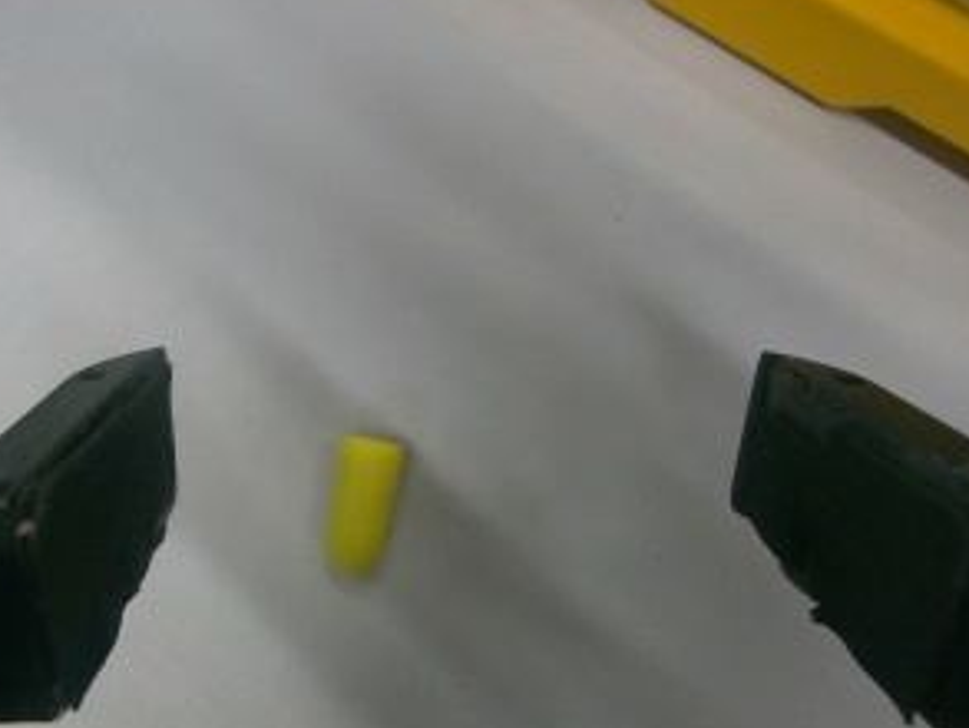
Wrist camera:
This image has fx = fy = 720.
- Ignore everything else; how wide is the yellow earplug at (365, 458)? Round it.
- Around 0.01 m across.
